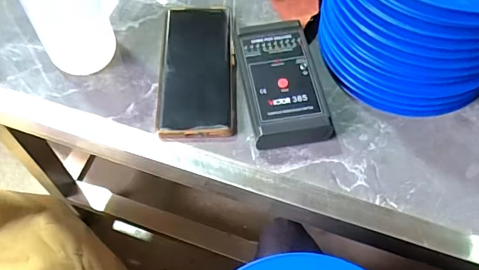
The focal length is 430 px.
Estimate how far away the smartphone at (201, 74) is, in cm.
44.8
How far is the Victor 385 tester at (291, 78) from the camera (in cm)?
42.3
